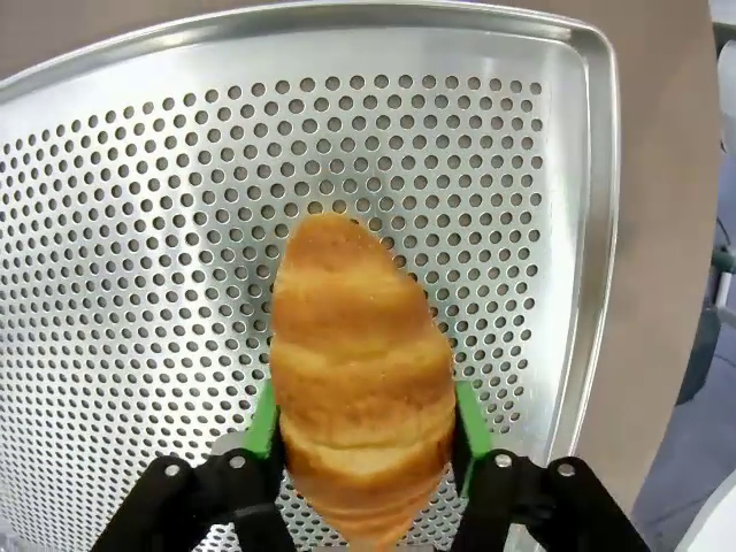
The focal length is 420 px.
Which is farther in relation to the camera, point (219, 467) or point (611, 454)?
point (611, 454)

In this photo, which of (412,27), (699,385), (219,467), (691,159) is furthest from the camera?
(699,385)

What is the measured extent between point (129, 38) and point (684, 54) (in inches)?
8.94

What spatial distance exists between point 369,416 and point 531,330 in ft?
0.290

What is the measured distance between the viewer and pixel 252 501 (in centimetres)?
8.4

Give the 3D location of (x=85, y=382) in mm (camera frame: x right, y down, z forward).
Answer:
(-127, 44, 153)

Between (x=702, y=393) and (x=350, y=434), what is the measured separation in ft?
6.371

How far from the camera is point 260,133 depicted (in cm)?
13.1

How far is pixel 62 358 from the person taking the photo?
148 millimetres

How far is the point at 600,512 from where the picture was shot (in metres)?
0.076

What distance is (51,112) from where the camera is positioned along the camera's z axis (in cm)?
11.6

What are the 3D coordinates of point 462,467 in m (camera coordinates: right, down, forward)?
(0.026, 0.052, 0.108)

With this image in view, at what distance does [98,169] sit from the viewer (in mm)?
127

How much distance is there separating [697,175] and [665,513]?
2.263 m

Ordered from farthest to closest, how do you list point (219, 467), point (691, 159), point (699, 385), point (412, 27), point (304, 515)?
point (699, 385) > point (304, 515) > point (691, 159) > point (412, 27) > point (219, 467)

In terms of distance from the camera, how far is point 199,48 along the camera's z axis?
11.7 cm

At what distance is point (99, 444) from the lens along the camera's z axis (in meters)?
0.164

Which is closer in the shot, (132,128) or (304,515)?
(132,128)

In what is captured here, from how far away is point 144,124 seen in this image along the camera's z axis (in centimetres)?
12.4

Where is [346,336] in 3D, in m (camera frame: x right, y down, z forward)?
(-0.006, 0.014, 0.107)

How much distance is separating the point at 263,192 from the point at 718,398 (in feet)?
6.919

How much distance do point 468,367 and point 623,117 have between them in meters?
0.123
